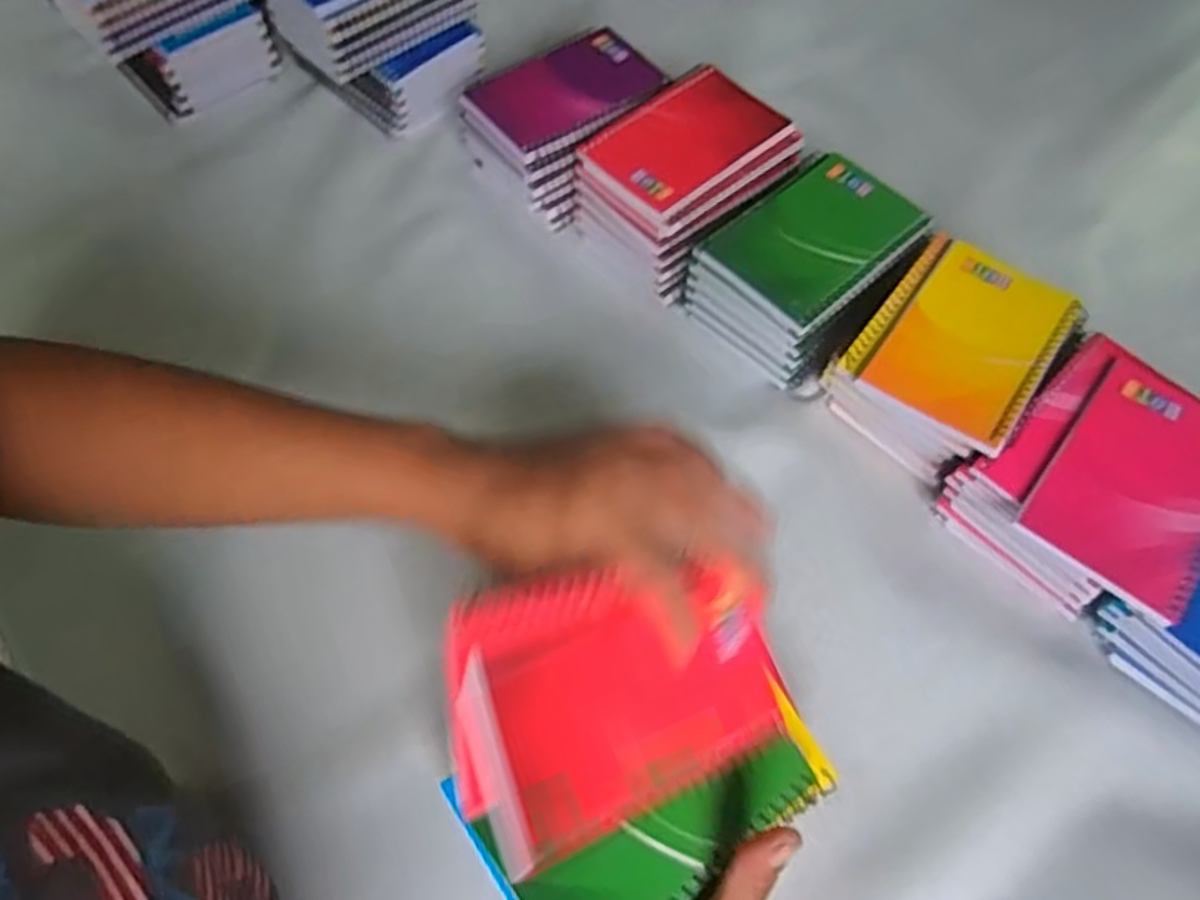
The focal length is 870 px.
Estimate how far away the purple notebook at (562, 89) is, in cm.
62.2
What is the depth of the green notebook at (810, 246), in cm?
54.4
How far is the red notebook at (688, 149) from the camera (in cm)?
58.9
